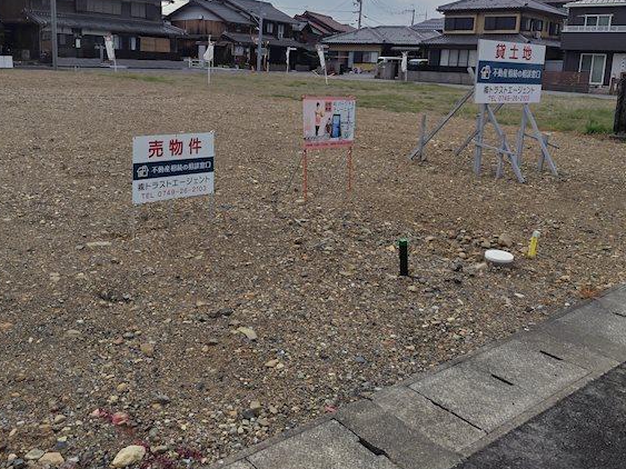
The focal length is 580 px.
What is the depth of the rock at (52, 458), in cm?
282.8
